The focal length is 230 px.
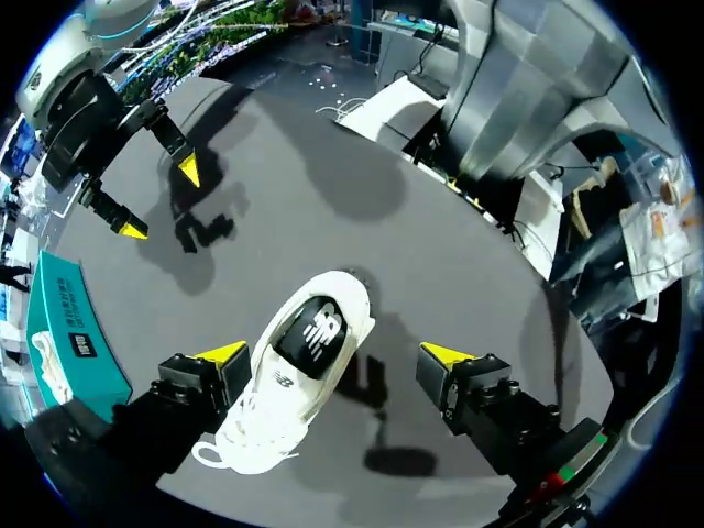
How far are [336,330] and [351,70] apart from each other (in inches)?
84.83

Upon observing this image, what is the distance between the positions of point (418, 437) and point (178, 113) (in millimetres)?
823

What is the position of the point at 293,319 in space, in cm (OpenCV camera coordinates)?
(-5.3, 5.8, 23.3)

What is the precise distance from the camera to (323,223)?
0.312 metres

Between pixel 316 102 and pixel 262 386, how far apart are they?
1.737 metres

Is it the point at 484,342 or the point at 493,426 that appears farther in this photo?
the point at 484,342

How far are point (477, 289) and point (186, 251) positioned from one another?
0.436m

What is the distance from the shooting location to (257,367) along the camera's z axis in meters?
0.176

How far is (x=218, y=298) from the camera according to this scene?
0.283 metres

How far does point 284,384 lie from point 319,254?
17.2 cm

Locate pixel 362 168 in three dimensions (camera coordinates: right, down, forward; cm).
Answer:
(2.7, -14.4, 33.5)

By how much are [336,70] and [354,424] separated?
88.77 inches

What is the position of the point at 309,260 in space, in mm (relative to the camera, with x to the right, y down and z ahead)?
(-45, -4, 299)

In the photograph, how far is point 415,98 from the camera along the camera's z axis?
676 mm

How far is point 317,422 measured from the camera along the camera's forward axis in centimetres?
24.7

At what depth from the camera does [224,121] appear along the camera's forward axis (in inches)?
14.41

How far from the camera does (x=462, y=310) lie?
0.931 feet

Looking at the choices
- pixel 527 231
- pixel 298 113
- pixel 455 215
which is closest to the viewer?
pixel 455 215

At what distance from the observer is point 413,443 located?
23.7 cm

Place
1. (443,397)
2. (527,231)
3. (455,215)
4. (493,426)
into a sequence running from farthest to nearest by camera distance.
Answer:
(527,231) > (455,215) > (443,397) > (493,426)

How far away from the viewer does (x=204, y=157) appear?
34.2 cm

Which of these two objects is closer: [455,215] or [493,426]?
[493,426]
